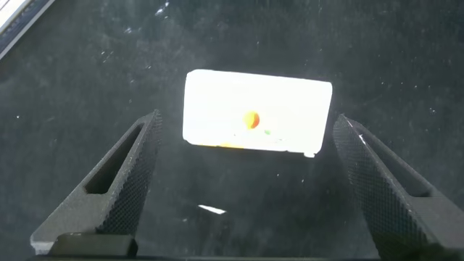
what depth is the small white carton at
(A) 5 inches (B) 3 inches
A
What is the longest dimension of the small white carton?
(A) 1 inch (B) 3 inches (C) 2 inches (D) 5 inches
B
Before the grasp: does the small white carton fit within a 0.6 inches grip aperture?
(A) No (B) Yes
A
